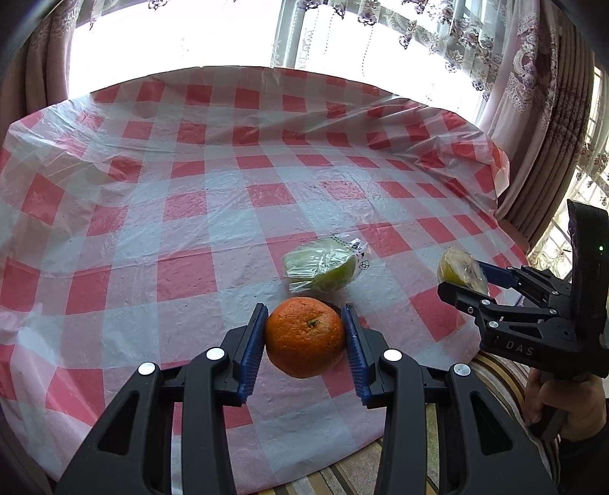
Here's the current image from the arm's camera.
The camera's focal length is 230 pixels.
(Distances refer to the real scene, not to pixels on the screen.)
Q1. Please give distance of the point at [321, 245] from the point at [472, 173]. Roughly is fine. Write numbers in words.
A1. Forty-seven centimetres

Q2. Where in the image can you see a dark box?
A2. Not in this picture

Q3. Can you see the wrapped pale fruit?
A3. Yes

